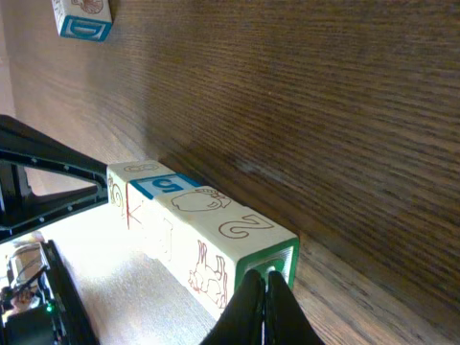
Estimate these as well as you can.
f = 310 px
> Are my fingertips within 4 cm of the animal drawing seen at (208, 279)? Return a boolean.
True
